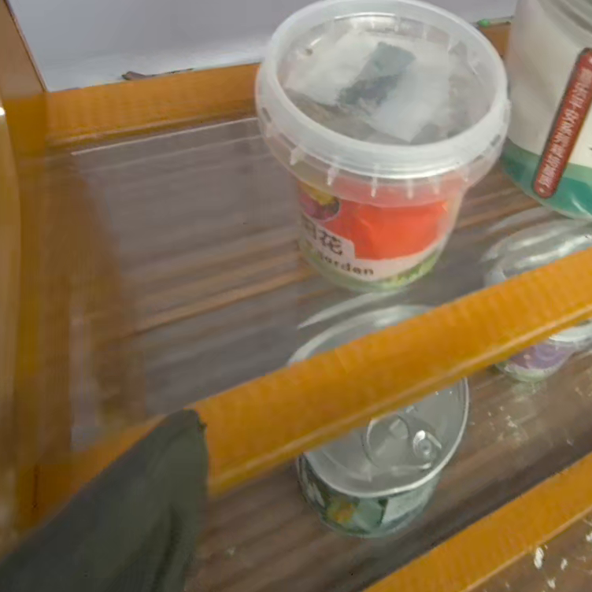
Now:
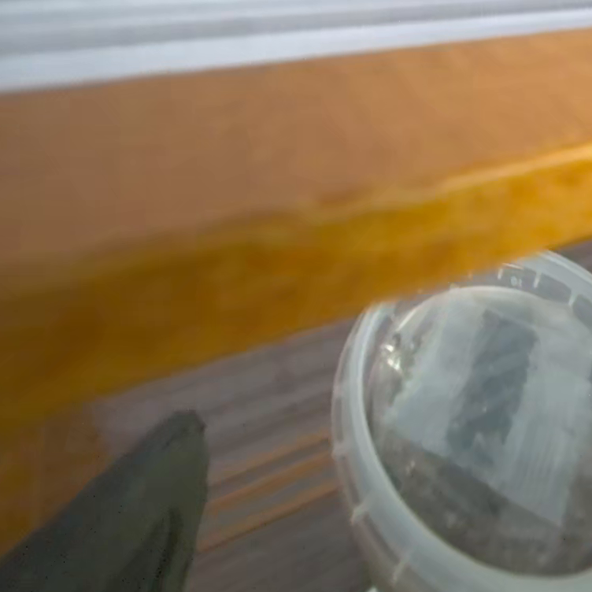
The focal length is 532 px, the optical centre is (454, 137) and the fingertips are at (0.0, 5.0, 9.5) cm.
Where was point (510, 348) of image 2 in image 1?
[393, 61]
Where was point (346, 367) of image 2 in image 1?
[266, 52]
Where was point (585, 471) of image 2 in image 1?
[434, 121]
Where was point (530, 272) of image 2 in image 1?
[421, 23]
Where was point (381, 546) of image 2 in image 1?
[287, 143]
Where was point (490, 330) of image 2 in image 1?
[381, 52]
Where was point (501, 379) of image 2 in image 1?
[383, 75]
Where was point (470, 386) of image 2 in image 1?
[359, 77]
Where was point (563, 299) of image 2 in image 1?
[443, 42]
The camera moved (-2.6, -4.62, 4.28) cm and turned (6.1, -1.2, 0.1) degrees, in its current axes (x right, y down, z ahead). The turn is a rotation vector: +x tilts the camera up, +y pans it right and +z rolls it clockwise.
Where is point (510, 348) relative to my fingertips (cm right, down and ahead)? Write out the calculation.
Match in image 1: (393, 61)
Lens distortion: small, but non-square pixels can throw off triangulation
Depth by eye: about 11.1 cm
Right of the camera: about 1.2 cm
Down from the camera: about 4.1 cm
From the fingertips = (right, down, depth) - fingertips = (1.2, 4.1, 11.1) - (0.0, 5.0, 9.5) = (1.2, -0.9, 1.6) cm
Between the fingers? no
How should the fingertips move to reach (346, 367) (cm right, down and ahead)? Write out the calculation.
Match in image 1: (266, 52)
Lens distortion: small, but non-square pixels can throw off triangulation
Depth by eye: about 10.2 cm
Right of the camera: about -2.1 cm
Down from the camera: about 4.1 cm
From the fingertips = (right, down, depth) - fingertips = (-2.1, 4.1, 10.2) - (0.0, 5.0, 9.5) = (-2.1, -0.9, 0.7) cm
Between the fingers? maybe
